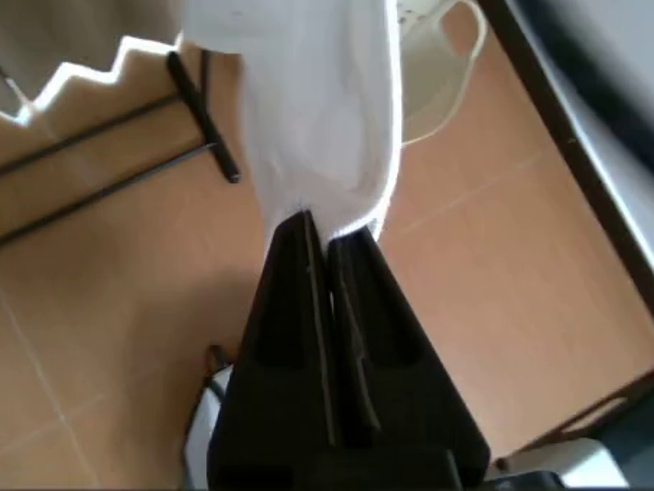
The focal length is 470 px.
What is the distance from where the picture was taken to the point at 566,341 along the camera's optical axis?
1.501 m

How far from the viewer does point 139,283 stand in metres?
1.205

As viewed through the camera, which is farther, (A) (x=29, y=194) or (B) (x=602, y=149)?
(B) (x=602, y=149)

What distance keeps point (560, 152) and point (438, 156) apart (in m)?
0.428

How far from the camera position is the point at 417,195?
1442 millimetres

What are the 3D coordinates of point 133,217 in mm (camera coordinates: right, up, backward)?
(-515, 75, -1223)

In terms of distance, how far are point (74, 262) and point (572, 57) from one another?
1490 millimetres

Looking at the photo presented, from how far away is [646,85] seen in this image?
128.5 cm

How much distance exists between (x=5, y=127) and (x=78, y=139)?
184 mm

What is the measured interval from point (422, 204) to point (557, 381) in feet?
2.199

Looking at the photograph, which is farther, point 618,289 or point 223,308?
point 618,289

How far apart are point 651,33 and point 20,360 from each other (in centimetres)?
173.9

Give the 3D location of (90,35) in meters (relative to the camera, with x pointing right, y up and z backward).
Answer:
(-0.562, 0.501, -1.077)

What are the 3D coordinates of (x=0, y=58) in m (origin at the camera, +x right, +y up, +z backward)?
(-0.722, 0.416, -0.984)

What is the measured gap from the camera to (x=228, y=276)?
50.09 inches

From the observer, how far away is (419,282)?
140.0cm

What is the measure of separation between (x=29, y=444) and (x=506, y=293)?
1.360 m

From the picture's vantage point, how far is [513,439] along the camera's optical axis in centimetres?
140.4

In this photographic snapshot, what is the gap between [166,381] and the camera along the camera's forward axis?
119.0 cm

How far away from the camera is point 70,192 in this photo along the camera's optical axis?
118.5cm

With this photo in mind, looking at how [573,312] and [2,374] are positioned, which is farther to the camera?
[573,312]
